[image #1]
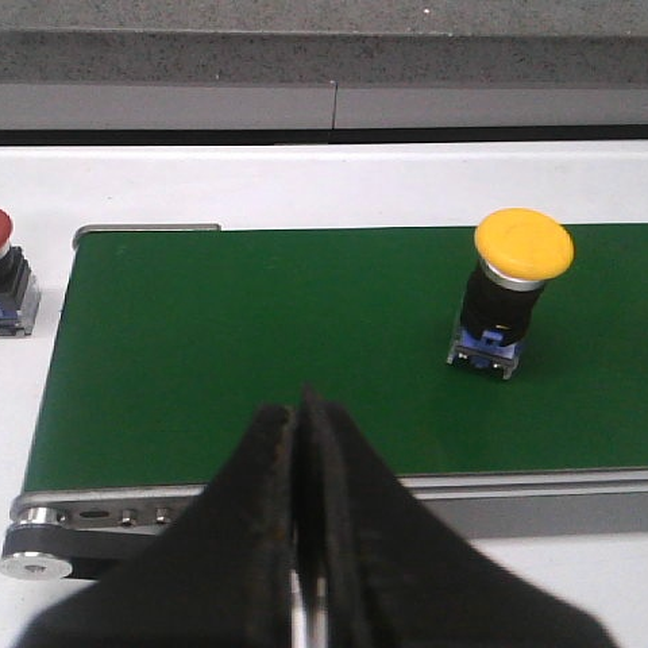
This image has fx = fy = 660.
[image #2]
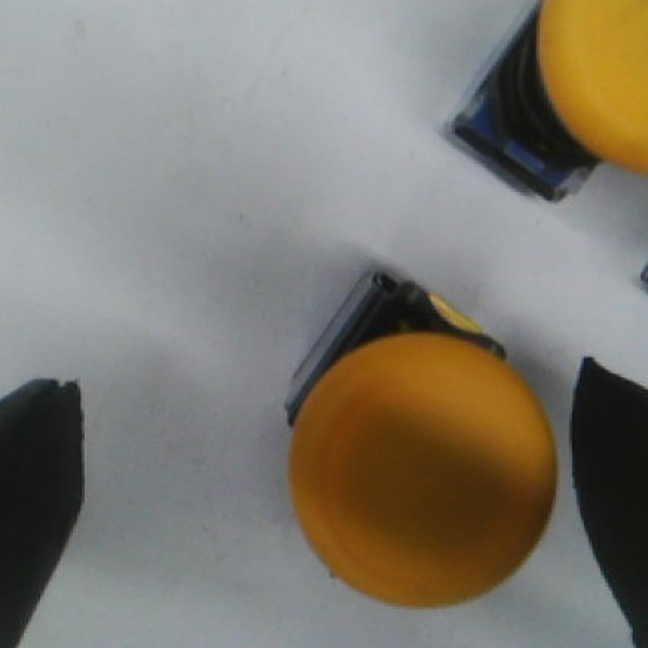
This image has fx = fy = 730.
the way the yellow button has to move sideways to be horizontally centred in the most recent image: left.
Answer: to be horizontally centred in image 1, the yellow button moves left.
